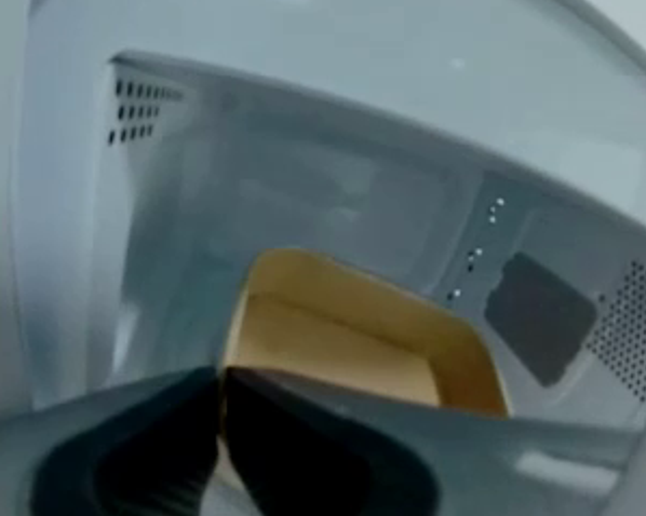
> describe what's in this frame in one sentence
A dark two-finger gripper is at a tan, open-top rectangular container inside what looks like a microwave with pale grey walls and perforated vents.
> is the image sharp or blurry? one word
Blurry
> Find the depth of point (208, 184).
0.319 meters
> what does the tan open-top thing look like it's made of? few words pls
Cardboard or thick paper
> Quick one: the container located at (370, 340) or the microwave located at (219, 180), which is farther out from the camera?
the microwave
